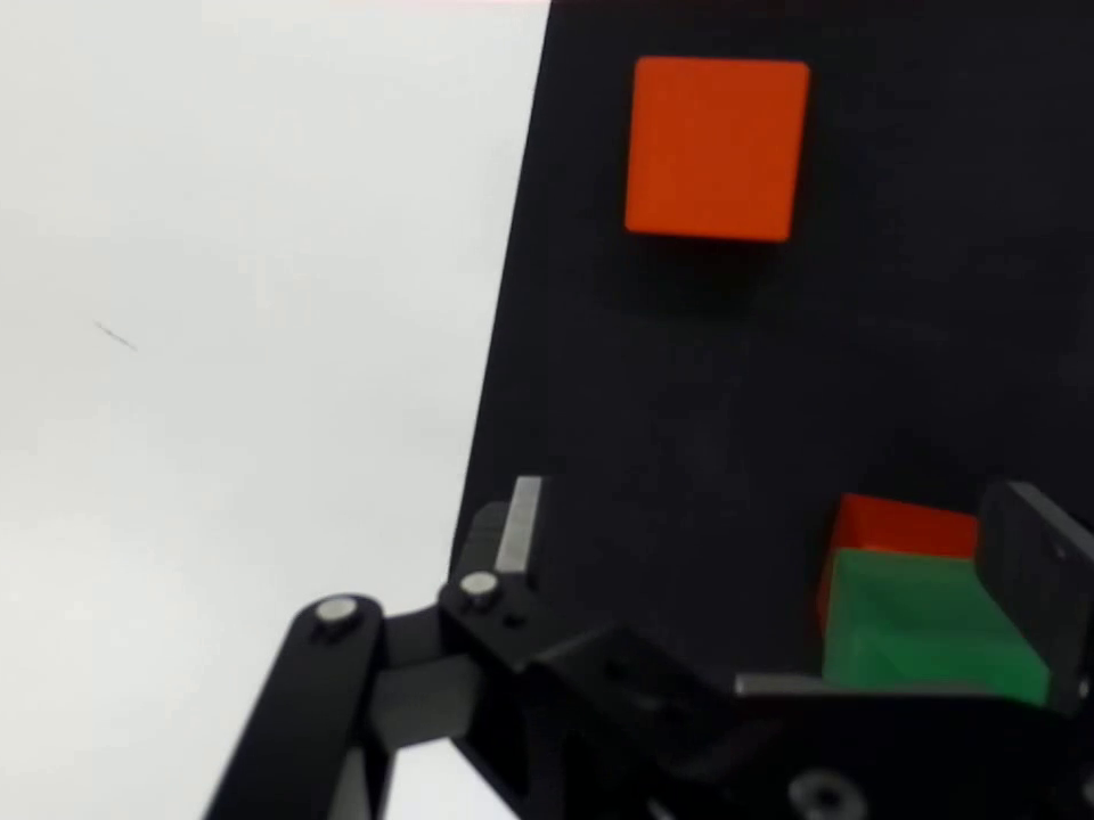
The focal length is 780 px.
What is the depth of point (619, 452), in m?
0.312
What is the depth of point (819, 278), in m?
0.281
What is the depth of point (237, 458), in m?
0.343
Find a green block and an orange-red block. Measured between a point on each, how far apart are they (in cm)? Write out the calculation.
Green block: pixel (922, 633), depth ≈ 20.3 cm
Orange-red block: pixel (715, 106), depth ≈ 22.4 cm
Offset across the image ≈ 15.4 cm
Depth offset = 22.4 - 20.3 = 2.1 cm
Distance = √(offset across the image² + depth offset²) = √(15.4² + 2.1²) = 15.5 cm
